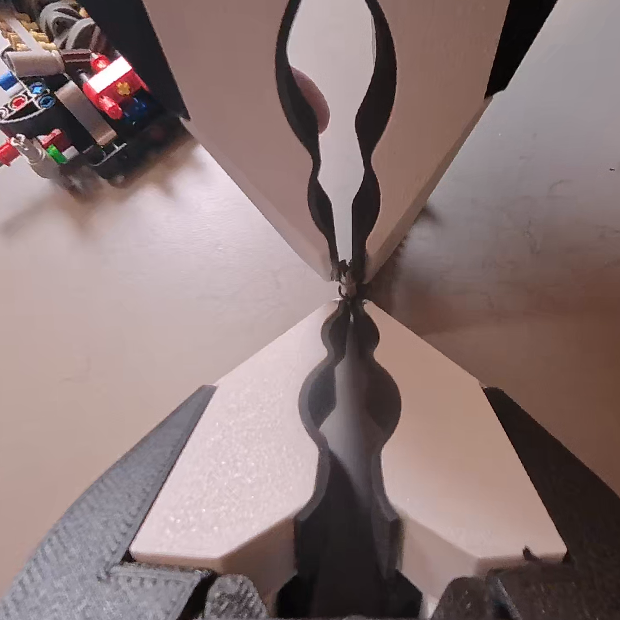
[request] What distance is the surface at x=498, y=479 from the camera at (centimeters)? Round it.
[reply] 7 cm.
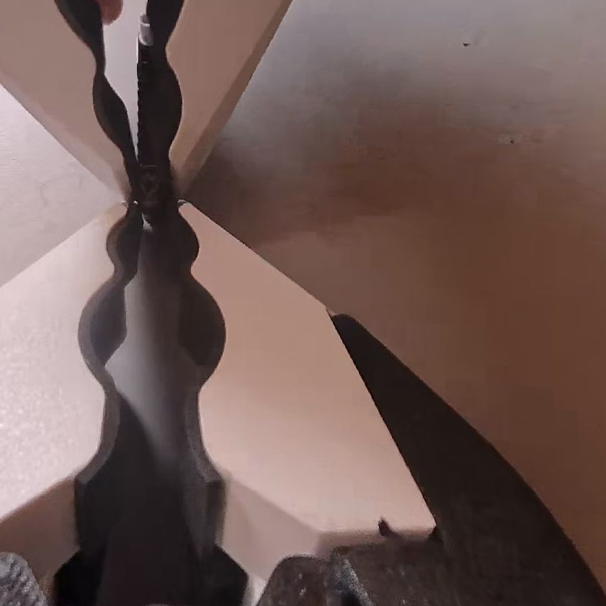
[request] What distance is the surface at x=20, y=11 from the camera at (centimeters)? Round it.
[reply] 8 cm.
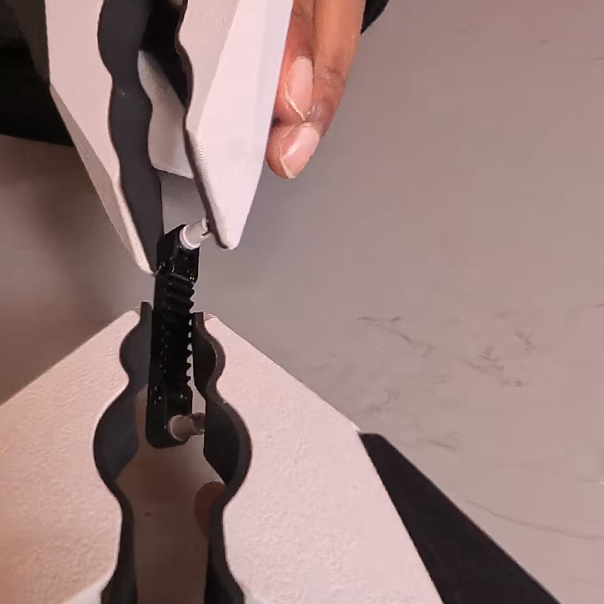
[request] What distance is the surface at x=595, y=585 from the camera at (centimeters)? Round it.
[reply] 15 cm.
